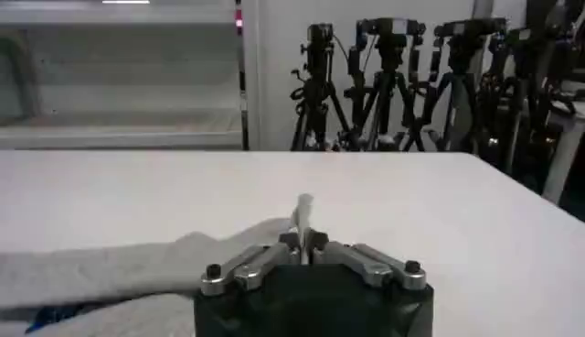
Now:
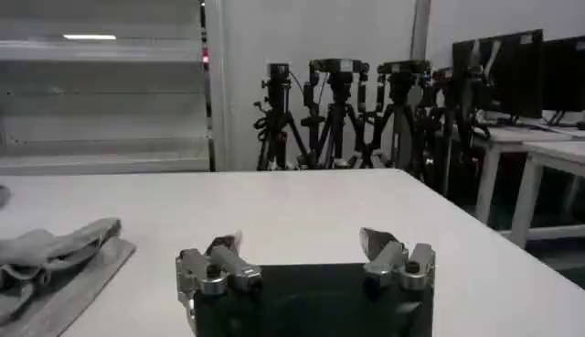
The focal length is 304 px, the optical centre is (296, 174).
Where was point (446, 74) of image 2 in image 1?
[520, 36]
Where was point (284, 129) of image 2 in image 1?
[325, 101]
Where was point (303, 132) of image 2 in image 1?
[345, 104]
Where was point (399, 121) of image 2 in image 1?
[459, 92]
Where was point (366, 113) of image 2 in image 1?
[417, 83]
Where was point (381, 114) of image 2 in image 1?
[435, 84]
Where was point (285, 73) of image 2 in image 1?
[328, 36]
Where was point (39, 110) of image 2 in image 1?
[72, 78]
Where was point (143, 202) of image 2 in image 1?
[165, 188]
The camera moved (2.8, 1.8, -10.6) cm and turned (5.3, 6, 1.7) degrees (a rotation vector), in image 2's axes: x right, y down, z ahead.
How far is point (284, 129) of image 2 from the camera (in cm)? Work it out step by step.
Match in image 1: (325, 101)
Lens distortion: small
Without the rotation = (325, 101) rotated by (-5.3, -6, -1.7) degrees = (291, 130)
Parallax in x = 291 − 284 = 7 px, too small to triangulate
Depth ≈ 146.8 cm
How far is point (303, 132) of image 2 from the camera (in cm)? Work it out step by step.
Match in image 1: (345, 104)
Lens distortion: small
Without the rotation = (345, 104) rotated by (-5.3, -6, -1.7) degrees = (311, 133)
Parallax in x = 311 − 303 = 8 px, too small to triangulate
Depth ≈ 154.5 cm
